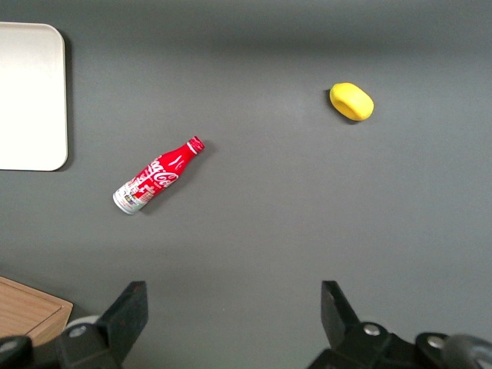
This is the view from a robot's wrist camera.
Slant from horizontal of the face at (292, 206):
0 deg
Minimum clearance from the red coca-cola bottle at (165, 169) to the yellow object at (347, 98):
24.3 centimeters
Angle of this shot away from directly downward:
4 deg
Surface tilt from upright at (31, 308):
2 deg
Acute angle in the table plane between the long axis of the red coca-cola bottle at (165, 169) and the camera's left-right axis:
37 deg
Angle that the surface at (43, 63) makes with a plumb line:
87 deg
